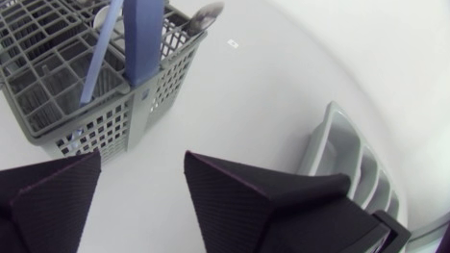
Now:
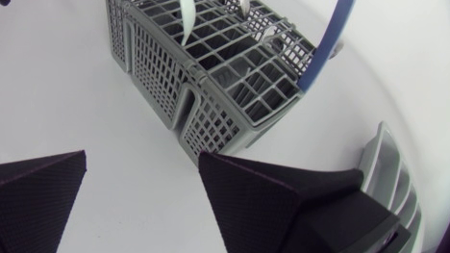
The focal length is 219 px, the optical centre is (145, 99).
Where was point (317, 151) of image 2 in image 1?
[236, 146]
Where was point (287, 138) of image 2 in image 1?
[190, 134]
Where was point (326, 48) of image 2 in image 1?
[130, 15]
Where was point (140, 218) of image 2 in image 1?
hidden
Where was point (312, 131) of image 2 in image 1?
[228, 122]
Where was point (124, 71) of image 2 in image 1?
hidden
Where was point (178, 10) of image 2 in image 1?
[13, 13]
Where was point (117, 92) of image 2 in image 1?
[2, 101]
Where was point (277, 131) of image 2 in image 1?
[175, 127]
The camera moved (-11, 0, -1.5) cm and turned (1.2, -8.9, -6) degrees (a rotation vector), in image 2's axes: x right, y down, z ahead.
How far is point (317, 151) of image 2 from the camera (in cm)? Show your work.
Same point in image 1: (236, 146)
Lens distortion: too large to triangulate
Depth by eye ≈ 23.8 cm
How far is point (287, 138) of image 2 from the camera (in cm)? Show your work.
Same point in image 1: (190, 134)
Lens distortion: too large to triangulate
Depth by eye ≈ 25.0 cm
